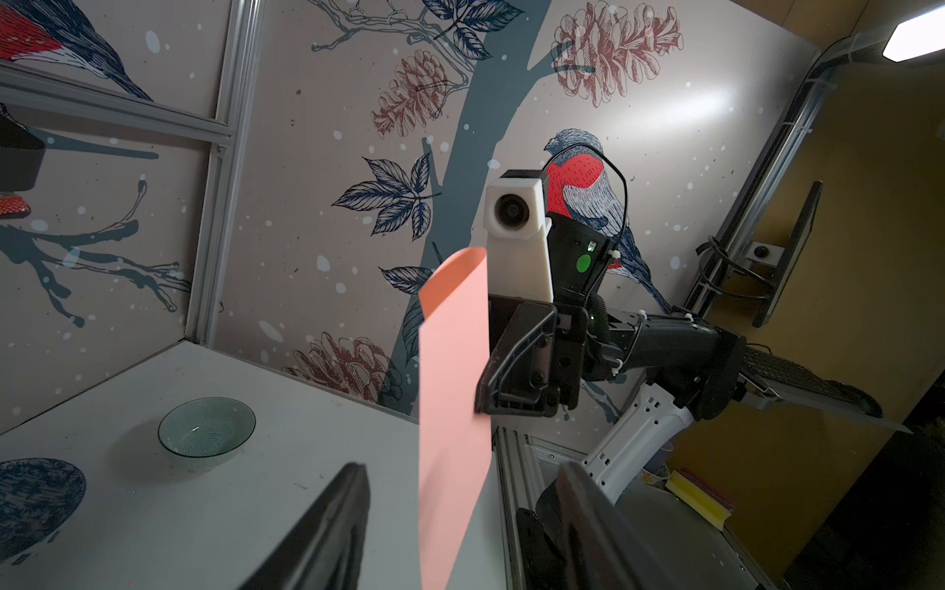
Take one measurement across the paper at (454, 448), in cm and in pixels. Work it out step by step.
Physical span ≈ 12.0 cm
Edge pixels: (454, 560), (455, 253)
Span in pixels = sqrt((455 - 454)^2 + (560 - 253)^2) = 307 px
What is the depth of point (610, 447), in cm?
47.6
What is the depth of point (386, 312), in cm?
75.7
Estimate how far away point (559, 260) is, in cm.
28.8
